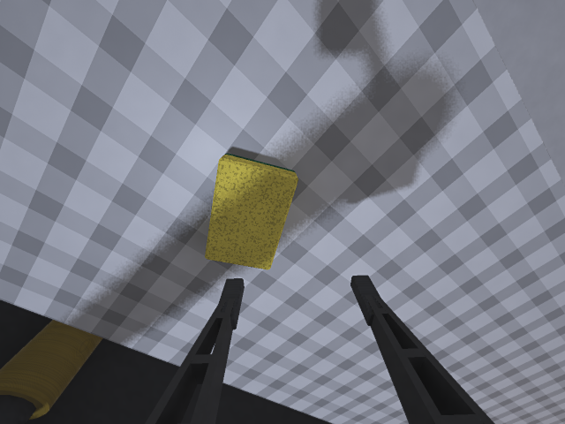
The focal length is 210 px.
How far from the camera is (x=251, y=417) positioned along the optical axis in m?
0.55

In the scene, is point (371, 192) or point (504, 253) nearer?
point (371, 192)

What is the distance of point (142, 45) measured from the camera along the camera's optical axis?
146mm

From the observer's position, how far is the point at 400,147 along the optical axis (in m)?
0.19

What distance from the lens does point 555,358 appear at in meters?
0.36

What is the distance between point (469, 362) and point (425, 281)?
0.23m

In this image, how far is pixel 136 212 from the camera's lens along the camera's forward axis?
0.20 meters

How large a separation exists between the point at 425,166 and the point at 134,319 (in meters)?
0.38

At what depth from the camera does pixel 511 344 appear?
33.3cm

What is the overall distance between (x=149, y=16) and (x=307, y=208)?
7.37 inches

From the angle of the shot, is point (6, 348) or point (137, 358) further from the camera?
point (137, 358)

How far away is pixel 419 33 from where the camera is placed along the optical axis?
152mm

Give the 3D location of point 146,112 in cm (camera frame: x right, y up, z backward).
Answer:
(-10.9, 7.9, -16.4)

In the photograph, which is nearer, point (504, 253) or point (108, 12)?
point (108, 12)

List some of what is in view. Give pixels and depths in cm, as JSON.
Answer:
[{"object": "sponge", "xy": [248, 211], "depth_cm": 18.0}]

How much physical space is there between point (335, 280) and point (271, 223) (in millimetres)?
125

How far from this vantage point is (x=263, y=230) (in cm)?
18.9

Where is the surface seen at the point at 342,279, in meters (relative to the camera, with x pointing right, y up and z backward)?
(0.073, -0.083, -0.252)
